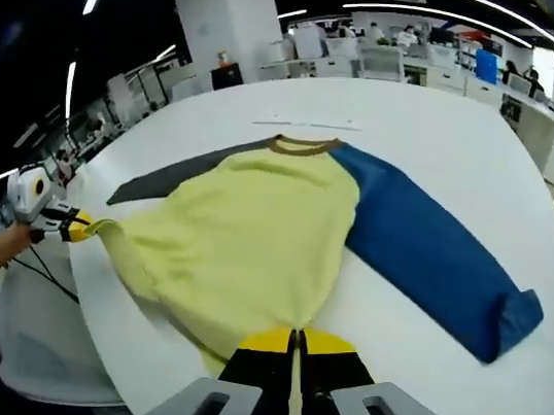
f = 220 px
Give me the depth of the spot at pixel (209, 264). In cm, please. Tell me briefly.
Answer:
The spot at pixel (209, 264) has a depth from the camera of 22.3 cm.
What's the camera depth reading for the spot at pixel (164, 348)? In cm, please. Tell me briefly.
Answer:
The distance between the lens and the spot at pixel (164, 348) is 16.6 cm.
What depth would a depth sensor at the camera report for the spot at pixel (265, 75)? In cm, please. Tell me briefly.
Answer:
Looking through the camera, the spot at pixel (265, 75) is about 266.7 cm away.
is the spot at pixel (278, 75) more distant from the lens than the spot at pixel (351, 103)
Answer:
Yes
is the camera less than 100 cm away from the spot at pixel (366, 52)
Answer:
No
